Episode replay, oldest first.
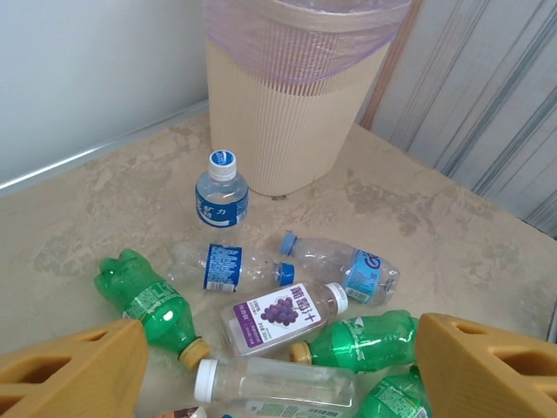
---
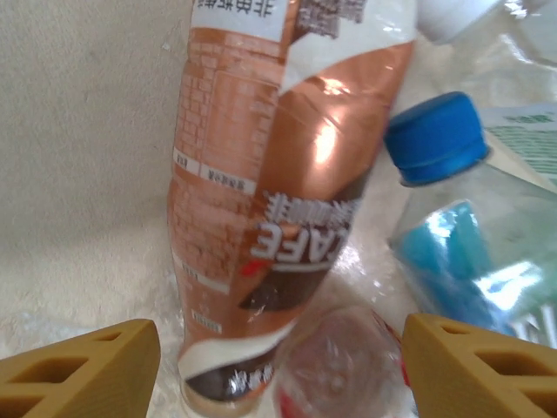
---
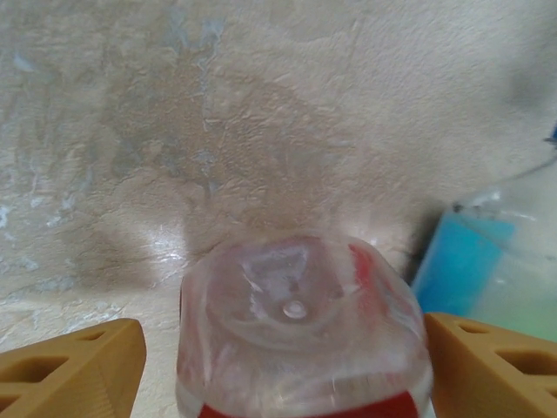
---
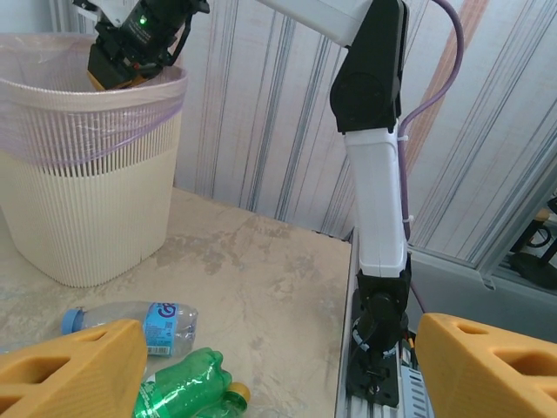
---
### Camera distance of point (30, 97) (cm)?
It's about 32.8 cm away.

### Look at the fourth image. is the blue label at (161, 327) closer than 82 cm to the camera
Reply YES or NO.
YES

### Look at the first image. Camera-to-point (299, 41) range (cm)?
Depth: 35.6 cm.

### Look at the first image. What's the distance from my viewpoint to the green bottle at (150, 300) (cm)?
It's 36.0 cm away.

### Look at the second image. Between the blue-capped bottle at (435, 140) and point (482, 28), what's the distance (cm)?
approx 3.3 cm

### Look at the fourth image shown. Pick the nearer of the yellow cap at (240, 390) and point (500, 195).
The yellow cap at (240, 390) is nearer.

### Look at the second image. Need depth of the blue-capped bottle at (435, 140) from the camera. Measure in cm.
Roughly 10.7 cm from the viewpoint.

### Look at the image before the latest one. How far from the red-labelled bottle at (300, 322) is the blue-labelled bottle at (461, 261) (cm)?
roughly 8.7 cm

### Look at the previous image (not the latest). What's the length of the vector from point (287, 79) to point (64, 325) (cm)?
About 10.2 cm apart.

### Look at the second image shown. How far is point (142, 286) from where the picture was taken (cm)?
I'd say 13.9 cm.

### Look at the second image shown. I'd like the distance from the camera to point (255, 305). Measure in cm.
It's 9.4 cm away.

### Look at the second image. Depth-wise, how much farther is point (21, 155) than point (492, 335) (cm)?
About 4.5 cm further away.

